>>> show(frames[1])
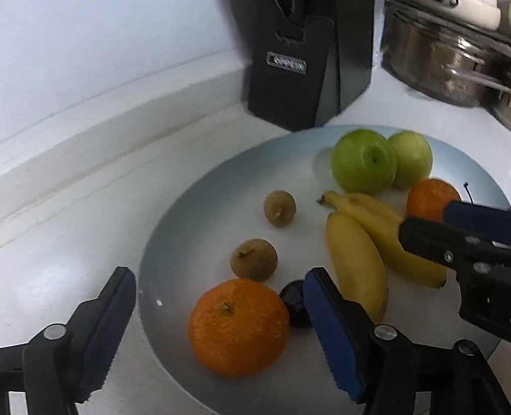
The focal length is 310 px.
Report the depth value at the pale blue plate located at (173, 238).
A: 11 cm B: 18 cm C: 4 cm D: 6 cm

B: 18 cm

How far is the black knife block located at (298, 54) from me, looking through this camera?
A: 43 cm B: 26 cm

B: 26 cm

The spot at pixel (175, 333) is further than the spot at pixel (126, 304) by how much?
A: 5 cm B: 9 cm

A: 5 cm

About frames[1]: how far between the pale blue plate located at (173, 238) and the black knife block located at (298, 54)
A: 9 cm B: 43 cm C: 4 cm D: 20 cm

D: 20 cm

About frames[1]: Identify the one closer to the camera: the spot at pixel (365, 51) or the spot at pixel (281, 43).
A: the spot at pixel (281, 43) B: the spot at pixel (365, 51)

A: the spot at pixel (281, 43)

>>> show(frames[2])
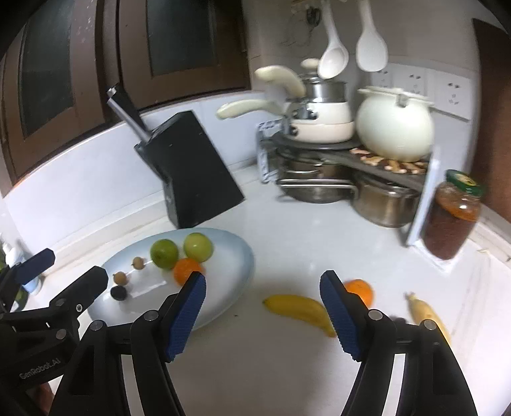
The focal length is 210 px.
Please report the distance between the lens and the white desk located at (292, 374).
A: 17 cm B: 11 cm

A: 17 cm

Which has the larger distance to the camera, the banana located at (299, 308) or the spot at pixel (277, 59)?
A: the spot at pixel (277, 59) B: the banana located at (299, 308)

A: the spot at pixel (277, 59)

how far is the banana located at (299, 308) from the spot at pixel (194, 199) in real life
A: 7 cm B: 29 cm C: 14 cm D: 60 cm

B: 29 cm

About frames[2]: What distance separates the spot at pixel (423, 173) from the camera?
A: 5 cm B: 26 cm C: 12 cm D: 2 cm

B: 26 cm

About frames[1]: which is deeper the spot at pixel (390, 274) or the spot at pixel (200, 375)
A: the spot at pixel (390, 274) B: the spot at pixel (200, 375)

A: the spot at pixel (390, 274)

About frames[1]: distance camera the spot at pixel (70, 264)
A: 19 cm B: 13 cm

A: 19 cm

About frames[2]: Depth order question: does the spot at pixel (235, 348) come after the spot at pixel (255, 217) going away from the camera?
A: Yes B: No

B: No

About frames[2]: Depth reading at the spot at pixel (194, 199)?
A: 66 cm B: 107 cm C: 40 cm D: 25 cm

C: 40 cm

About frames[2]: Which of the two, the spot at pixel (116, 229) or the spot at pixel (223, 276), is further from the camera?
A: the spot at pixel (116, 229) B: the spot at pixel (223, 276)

A: the spot at pixel (116, 229)

